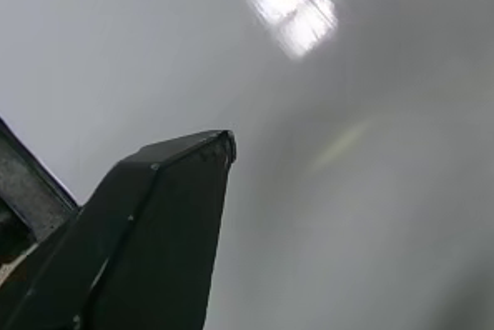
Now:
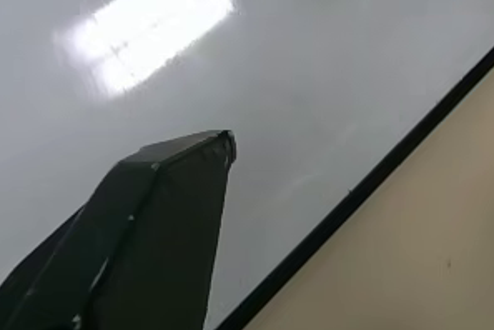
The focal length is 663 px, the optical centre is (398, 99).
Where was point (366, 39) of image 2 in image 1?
out of view
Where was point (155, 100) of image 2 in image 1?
[439, 226]
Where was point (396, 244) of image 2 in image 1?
out of view
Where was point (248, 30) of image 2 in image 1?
out of view
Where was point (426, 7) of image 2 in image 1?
out of view
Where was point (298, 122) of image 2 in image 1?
out of view
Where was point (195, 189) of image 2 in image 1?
on the gripper
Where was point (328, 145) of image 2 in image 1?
out of view
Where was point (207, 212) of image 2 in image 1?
on the gripper
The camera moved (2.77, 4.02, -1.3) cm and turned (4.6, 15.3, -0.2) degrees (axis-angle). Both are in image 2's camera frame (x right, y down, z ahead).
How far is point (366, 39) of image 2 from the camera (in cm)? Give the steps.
In image 1: out of view, so can't triangulate
Depth by eye ≈ 19.3 cm
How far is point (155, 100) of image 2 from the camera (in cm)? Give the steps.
In image 1: (439, 226)
Lens distortion: small
Without the rotation = (439, 226) rotated by (-4.6, -15.3, 0.2) degrees = (258, 285)
Parallax in y = 285 - 100 = 185 px
Pixels from centre = 285 - 99 = 186 px
Depth = (focal length * move down - pixels from centre * move ahead) / parallax = (663 * 4.02 - 186 * (-1.3)) / 185 = (2665.26 - (-241.8)) / 185 = 2907.06 / 185 = 15.7 cm
